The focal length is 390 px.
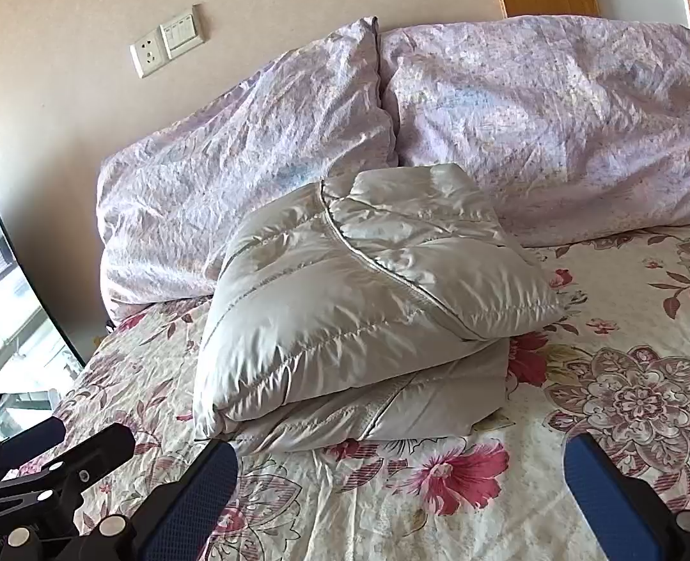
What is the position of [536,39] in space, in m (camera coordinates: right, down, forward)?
(0.241, -0.339, 0.416)

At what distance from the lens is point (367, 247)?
0.332 meters

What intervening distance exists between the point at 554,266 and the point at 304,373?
318mm

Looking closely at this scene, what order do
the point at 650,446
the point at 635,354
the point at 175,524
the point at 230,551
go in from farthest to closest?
the point at 635,354, the point at 230,551, the point at 650,446, the point at 175,524

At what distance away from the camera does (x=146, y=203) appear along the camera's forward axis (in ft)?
2.139

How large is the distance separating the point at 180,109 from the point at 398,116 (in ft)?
1.495

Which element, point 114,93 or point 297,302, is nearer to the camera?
point 297,302

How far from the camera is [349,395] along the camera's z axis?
27.2 centimetres

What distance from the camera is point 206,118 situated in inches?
24.41

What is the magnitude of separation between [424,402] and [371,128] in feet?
1.290

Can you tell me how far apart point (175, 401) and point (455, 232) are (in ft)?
1.172

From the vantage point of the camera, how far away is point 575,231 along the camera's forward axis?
43.0cm

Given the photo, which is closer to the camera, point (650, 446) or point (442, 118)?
point (650, 446)

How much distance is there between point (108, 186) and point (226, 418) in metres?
0.686

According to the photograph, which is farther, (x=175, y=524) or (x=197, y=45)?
(x=197, y=45)

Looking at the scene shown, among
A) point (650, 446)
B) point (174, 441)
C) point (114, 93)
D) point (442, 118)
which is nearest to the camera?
point (650, 446)

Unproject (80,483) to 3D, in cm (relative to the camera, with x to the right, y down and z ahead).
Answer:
(-11.4, 7.8, 12.1)

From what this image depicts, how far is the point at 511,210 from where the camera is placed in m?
0.468

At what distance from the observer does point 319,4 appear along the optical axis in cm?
54.9

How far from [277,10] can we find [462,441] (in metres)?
0.698

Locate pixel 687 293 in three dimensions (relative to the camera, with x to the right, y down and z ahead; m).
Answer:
(0.348, 0.001, 0.292)

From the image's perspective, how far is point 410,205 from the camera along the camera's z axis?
36.3cm

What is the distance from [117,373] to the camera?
0.528 meters
